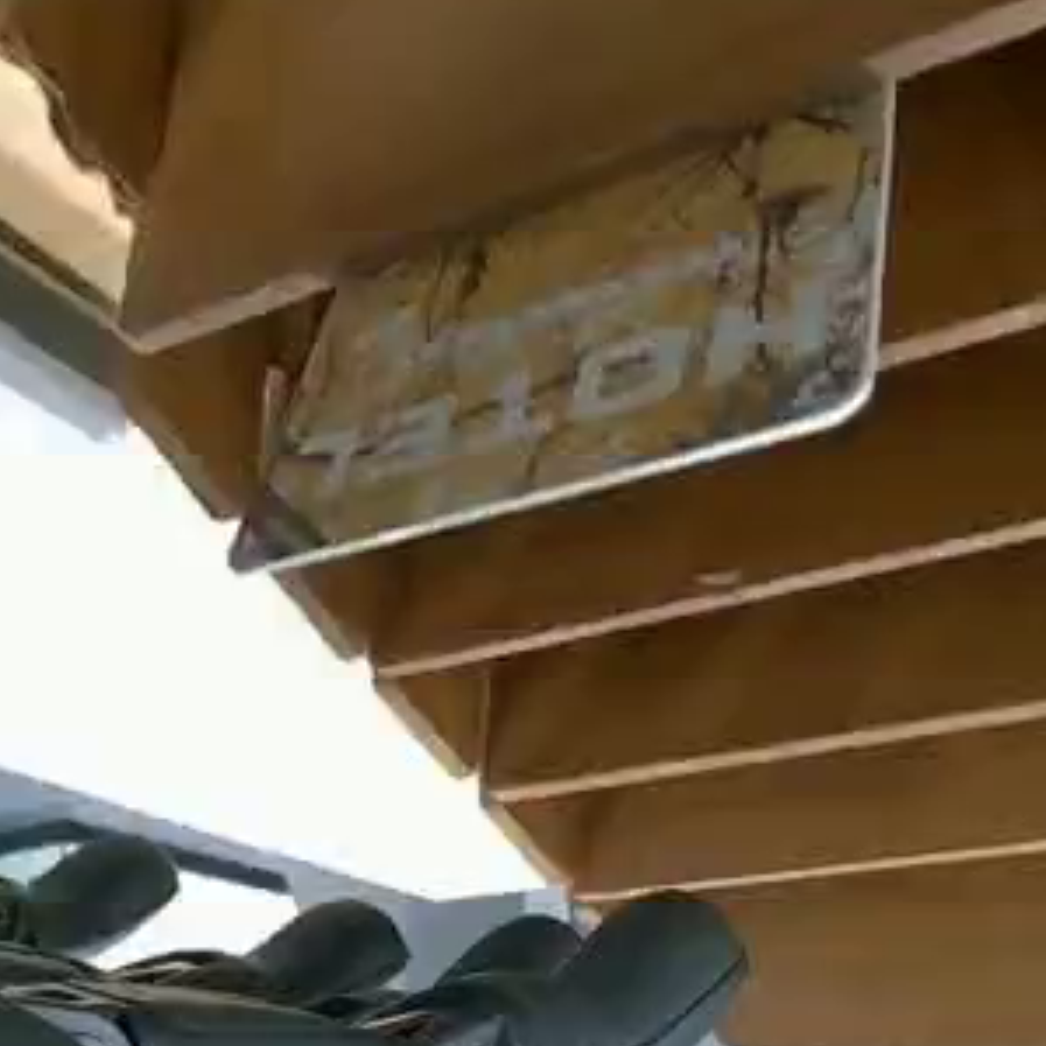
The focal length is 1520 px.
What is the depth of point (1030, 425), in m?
0.150
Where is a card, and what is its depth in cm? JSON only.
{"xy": [582, 334], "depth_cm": 11.8}
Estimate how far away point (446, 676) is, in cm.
20.1
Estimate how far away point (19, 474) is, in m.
0.306
